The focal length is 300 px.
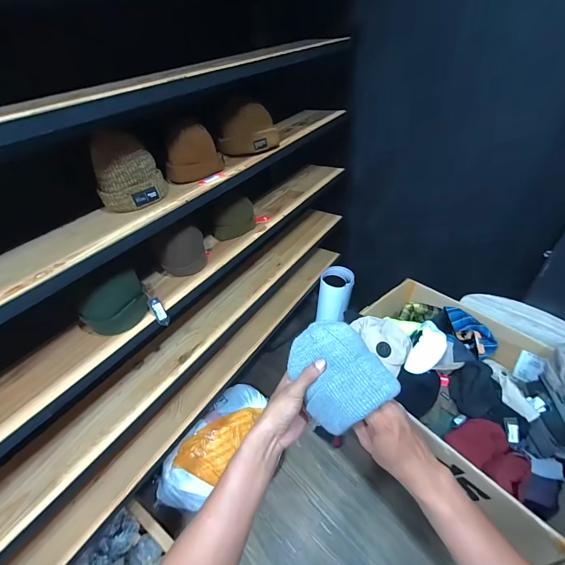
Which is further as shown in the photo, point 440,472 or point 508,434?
point 508,434

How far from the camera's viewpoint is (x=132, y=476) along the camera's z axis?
2.905ft

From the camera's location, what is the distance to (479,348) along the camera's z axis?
975 mm

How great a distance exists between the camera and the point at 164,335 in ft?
3.211

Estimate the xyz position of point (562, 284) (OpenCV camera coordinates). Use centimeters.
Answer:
(94.7, 0.7, 100.4)

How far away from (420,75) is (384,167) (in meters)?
0.313

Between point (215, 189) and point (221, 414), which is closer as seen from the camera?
point (215, 189)

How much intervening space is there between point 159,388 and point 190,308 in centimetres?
30.9

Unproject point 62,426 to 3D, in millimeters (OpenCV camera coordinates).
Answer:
(-583, 382, 787)

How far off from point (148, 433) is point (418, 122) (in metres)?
1.424

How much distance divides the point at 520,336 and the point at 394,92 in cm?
95.5

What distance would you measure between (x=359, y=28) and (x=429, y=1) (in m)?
0.225

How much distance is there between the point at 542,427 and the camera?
0.793m

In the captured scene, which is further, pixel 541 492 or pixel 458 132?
pixel 458 132

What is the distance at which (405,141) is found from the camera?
43.61 inches

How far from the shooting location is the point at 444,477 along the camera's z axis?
1.196ft

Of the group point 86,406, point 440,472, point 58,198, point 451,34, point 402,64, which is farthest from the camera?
point 402,64

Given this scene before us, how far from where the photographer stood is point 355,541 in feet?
3.832

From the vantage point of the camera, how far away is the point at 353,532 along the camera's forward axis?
46.78 inches

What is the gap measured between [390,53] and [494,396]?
116.8 cm

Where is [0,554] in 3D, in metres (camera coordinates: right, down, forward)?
(-0.587, 0.565, 0.617)

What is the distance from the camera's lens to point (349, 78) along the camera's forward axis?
1.139 meters

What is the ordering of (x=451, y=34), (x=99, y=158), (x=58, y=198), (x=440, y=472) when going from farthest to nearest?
(x=451, y=34), (x=58, y=198), (x=99, y=158), (x=440, y=472)
